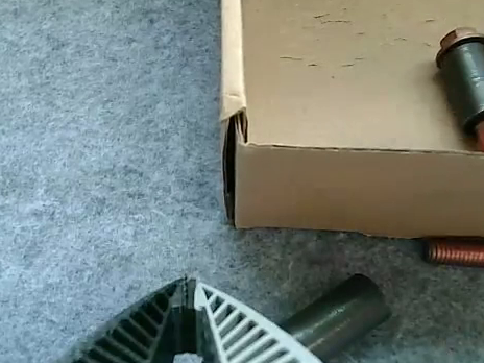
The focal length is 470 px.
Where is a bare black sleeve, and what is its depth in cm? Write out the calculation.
Location: (338, 316)
Edge pixels: (322, 296), (352, 341)
Size in pixels = √((352 - 322)² + (341 - 296)²) = 54 px
True size ≈ 1.6 cm
Depth = focal length · true size / size in pixels = 470 · 1.6 / 54 = 13.9 cm
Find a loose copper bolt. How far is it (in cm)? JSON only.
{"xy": [479, 253], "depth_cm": 15.7}
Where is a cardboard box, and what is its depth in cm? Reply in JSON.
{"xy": [348, 190], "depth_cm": 13.6}
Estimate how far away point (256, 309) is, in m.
0.156
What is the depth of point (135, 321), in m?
0.110
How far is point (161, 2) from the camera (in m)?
0.223
